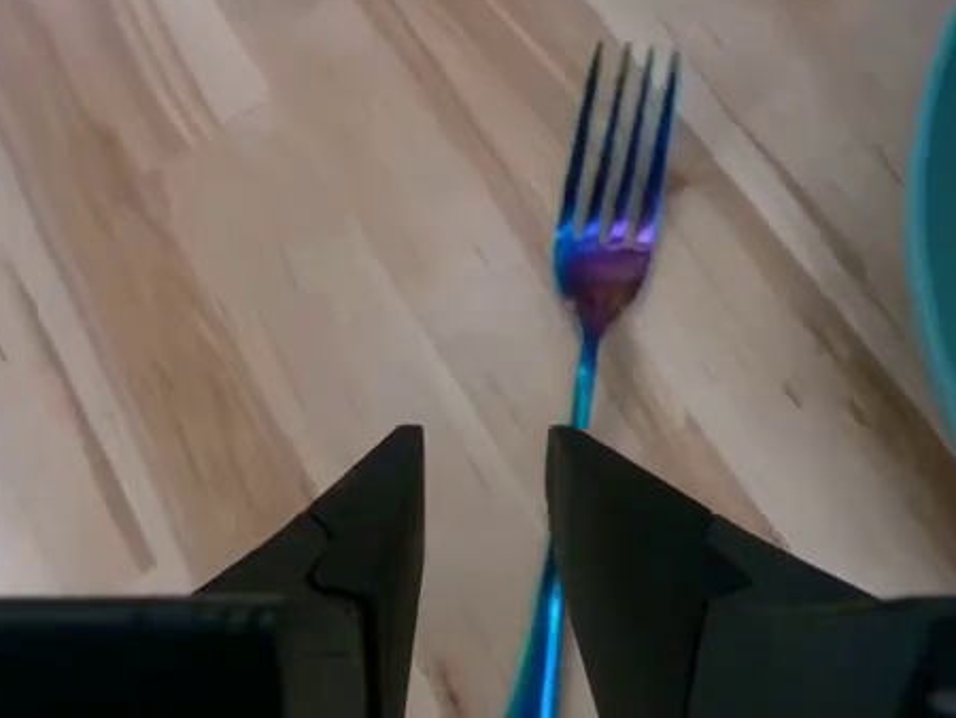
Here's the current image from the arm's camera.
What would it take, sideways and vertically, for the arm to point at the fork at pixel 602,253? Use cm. Right: 3.3 cm, up: 1.6 cm
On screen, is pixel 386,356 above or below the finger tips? Above
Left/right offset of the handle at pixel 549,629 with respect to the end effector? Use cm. Right: 1.7 cm
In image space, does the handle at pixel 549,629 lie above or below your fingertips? Below
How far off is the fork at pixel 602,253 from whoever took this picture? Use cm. 17.6 cm
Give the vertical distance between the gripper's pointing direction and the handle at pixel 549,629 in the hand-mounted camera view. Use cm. Down: 6.3 cm
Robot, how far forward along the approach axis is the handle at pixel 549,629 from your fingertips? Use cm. 3.2 cm
